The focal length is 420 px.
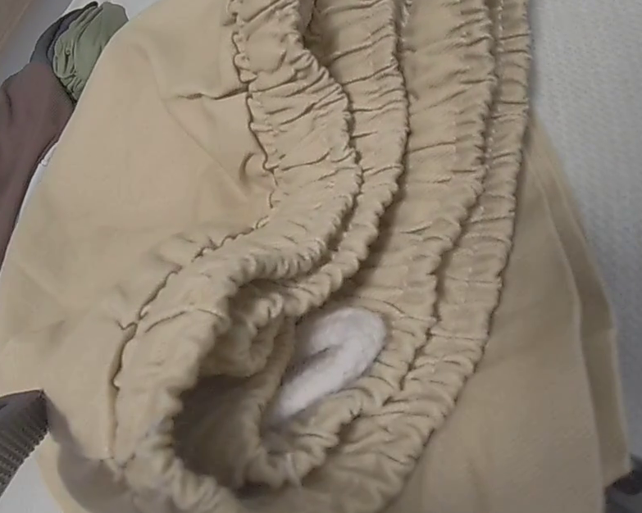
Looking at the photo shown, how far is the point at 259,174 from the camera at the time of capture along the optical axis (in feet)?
0.375

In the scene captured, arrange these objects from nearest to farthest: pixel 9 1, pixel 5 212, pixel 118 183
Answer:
pixel 118 183
pixel 5 212
pixel 9 1

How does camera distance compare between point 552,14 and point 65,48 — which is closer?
point 552,14

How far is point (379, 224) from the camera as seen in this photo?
0.091 meters

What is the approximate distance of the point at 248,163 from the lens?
114 mm

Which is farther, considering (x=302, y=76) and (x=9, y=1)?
(x=9, y=1)

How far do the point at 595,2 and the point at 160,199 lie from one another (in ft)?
0.499

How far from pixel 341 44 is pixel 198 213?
0.073 meters

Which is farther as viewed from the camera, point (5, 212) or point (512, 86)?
point (5, 212)

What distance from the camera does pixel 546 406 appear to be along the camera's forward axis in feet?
0.259

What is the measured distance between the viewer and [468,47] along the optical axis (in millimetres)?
81

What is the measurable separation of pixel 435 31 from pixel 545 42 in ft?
0.121

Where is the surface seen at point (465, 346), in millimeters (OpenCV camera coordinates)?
(29, 18, 86)

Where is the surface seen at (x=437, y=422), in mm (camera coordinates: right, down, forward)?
(24, 34, 86)

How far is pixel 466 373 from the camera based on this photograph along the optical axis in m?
0.086

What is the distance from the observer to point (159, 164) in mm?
153

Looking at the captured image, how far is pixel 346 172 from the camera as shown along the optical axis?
0.088 m

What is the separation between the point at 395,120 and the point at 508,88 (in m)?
0.028

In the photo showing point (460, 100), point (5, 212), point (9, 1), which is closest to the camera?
point (460, 100)

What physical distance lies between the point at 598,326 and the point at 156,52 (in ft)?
0.563

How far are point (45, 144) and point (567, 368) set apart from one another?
422 millimetres

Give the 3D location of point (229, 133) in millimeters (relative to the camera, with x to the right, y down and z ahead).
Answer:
(-25, -34, 112)

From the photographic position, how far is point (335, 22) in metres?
0.089
